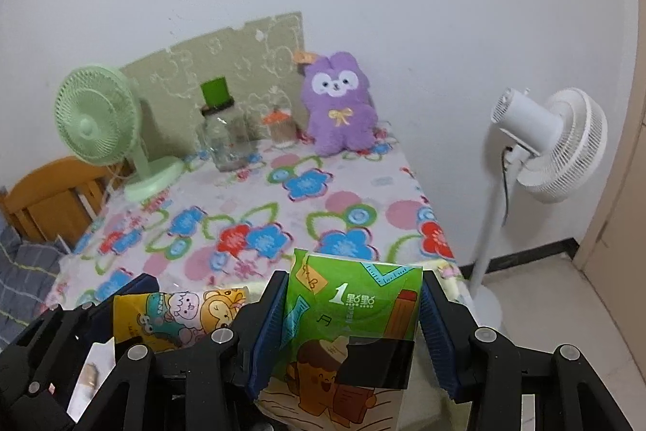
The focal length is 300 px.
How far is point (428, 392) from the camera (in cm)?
17.6
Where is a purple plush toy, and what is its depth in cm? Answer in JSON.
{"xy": [335, 89], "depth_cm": 53.5}
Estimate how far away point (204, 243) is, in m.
0.398
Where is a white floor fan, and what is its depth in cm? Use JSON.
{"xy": [560, 137], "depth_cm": 51.7}
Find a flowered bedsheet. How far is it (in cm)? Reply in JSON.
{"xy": [215, 228], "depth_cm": 42.4}
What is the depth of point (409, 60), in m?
0.608
